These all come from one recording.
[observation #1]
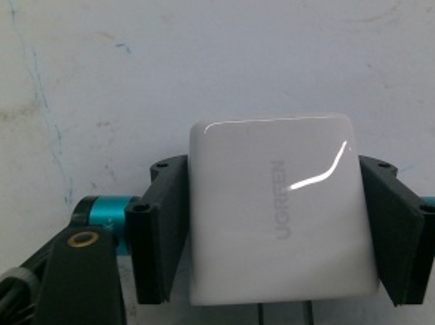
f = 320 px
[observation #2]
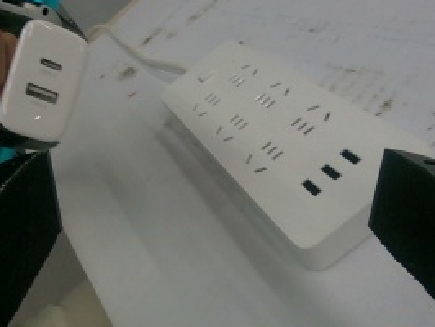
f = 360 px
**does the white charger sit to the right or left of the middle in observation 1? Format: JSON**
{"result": "right"}

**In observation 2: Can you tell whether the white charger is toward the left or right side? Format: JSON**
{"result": "left"}

